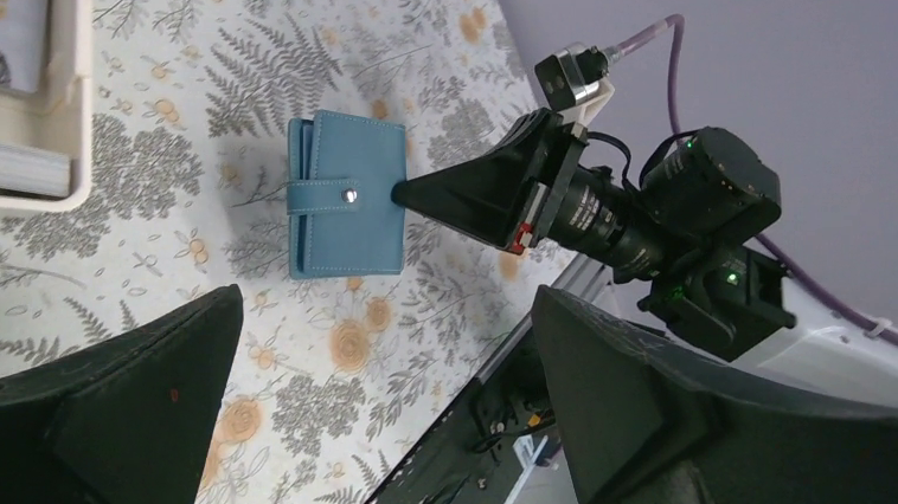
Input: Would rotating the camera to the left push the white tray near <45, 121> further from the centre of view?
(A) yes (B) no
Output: (B)
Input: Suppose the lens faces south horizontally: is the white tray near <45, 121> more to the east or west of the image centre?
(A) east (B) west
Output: (A)
